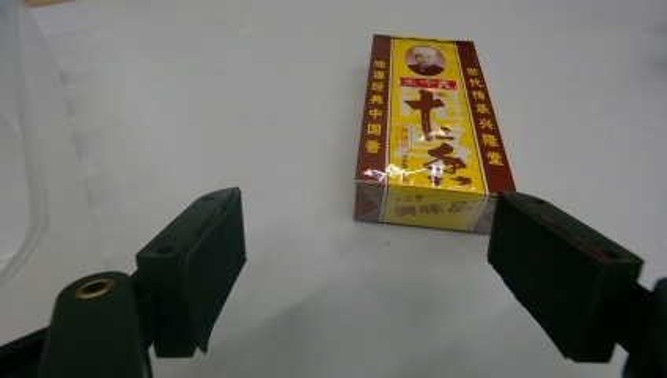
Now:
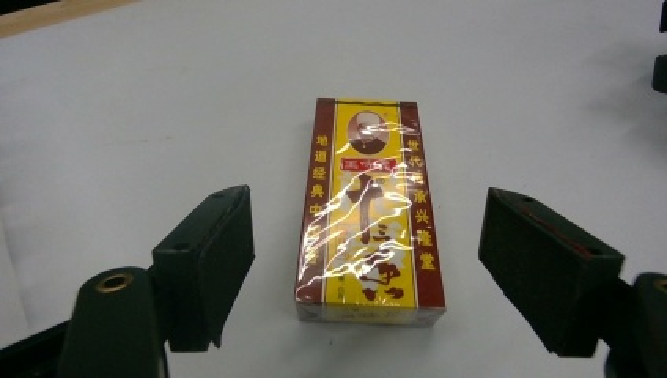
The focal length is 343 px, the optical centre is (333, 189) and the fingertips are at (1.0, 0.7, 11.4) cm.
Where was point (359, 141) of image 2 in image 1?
[417, 65]
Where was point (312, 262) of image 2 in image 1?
[373, 151]
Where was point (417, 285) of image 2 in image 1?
[485, 176]
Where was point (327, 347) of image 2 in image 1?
[384, 247]
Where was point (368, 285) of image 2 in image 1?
[433, 173]
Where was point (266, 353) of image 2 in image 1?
[318, 247]
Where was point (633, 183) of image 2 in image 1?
out of view
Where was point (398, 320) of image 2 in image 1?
[462, 219]
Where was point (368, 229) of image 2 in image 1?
[430, 130]
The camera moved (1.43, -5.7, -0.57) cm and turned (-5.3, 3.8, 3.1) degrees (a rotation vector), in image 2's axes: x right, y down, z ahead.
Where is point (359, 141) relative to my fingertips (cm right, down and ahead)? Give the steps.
Match in image 1: (417, 65)
Lens distortion: small
With the camera's turn undone = (417, 65) rotated by (5.3, -3.8, -3.1) degrees = (388, 26)
Shift in y = 26 - 141 = -115 px
Pixels from centre = 26 - 189 = -163 px
Depth = (focal length * move down - pixels from centre * move ahead) / shift = (343 * (-5.7) - (-163) * (-0.57)) / (-115) = (-1955.1 - 92.91) / (-115) = -2048.01 / (-115) = 17.8 cm
Right of the camera = (x - centre x) * depth / focal length = (359 - 333) * 17.8 / 343 = 1.3 cm
Down from the camera = (y - centre y) * depth / focal length = (141 - 189) * 17.8 / 343 = -2.5 cm
From the fingertips = (right, down, depth) - fingertips = (1.3, -2.5, 17.8) - (1.0, 0.7, 11.4) = (0.3, -3.2, 6.4) cm
Would closing now pinch that exact spot? no
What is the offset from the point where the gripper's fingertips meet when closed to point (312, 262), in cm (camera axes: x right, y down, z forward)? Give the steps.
Match in image 1: (373, 151)
Lens distortion: small
With the camera's turn undone = (373, 151) rotated by (5.3, -3.8, -3.1) degrees = (348, 117)
Shift in y = 117 - 262 = -145 px
Pixels from centre = 117 - 189 = -72 px
Depth = (focal length * move down - pixels from centre * move ahead) / shift = (343 * (-5.7) - (-72) * (-0.57)) / (-145) = (-1955.1 - 41.04) / (-145) = -1996.14 / (-145) = 13.8 cm
Right of the camera = (x - centre x) * depth / focal length = (312 - 333) * 13.8 / 343 = -0.8 cm
Down from the camera = (y - centre y) * depth / focal length = (262 - 189) * 13.8 / 343 = 2.9 cm
From the fingertips = (right, down, depth) - fingertips = (-0.8, 2.9, 13.8) - (1.0, 0.7, 11.4) = (-1.8, 2.2, 2.4) cm
Would closing now pinch that exact spot? no
